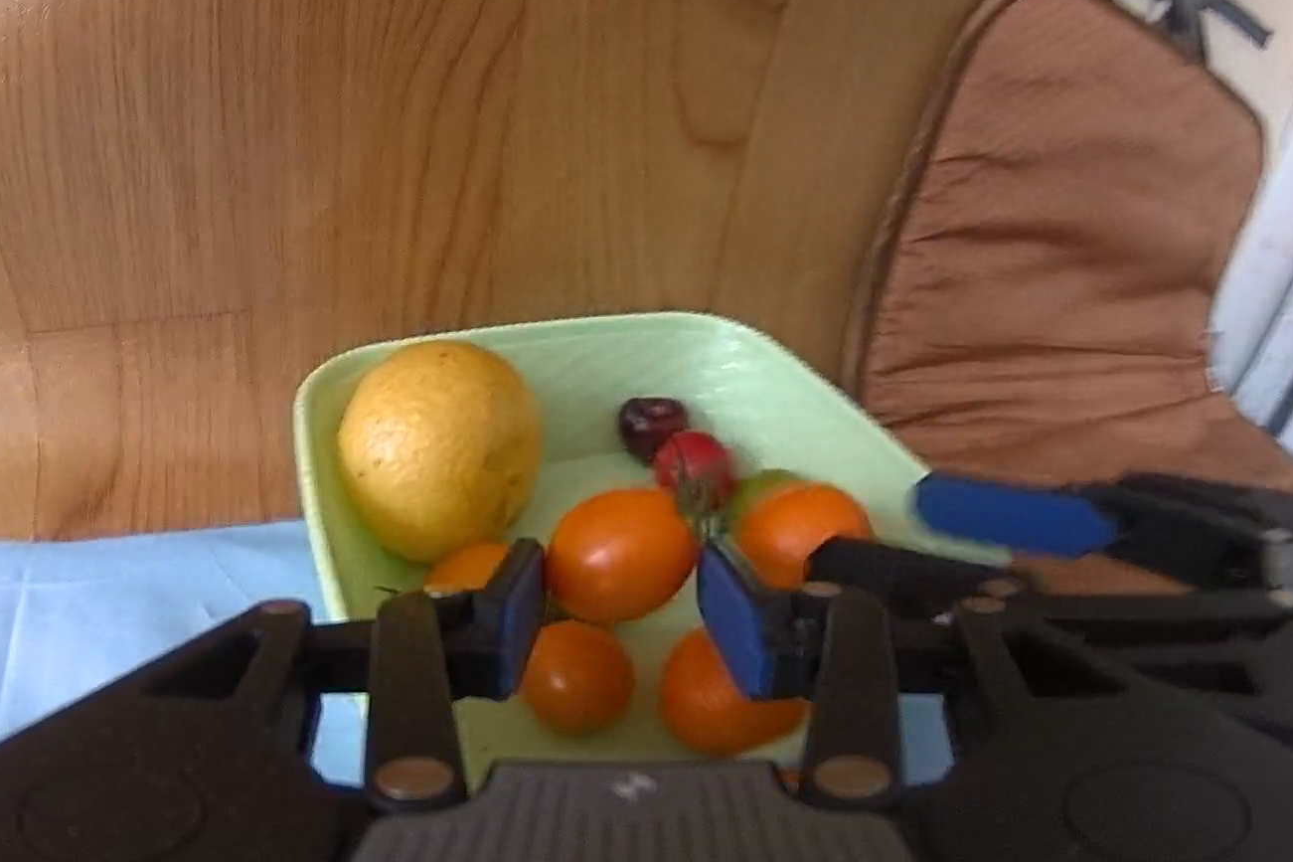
toward the orange tomato at (620, 567), the camera-relative depth direction for the cherry: closer
Moving the cherry over to the yellow citrus requires a horizontal shift in the frame to the left.
Judged by distance to the camera, the brown cushion at (1062, 219) versus the yellow citrus is farther.
Along the camera's depth axis, the orange tomato at (620, 567) relative to the pale green bowl at (516, 333) is closer.
